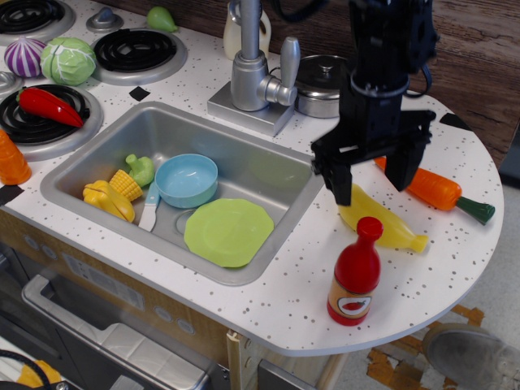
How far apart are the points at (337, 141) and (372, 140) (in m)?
0.026
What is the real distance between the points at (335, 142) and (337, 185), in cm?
3.6
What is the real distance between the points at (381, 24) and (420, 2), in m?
0.043
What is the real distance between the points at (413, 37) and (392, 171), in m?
0.147
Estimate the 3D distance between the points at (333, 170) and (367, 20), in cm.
10.9
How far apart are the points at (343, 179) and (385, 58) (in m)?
0.101
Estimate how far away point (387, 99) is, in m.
0.334
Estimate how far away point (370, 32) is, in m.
0.322
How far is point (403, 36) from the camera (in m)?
0.316
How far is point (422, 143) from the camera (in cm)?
38.6
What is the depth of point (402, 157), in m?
0.401
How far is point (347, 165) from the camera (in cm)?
37.7
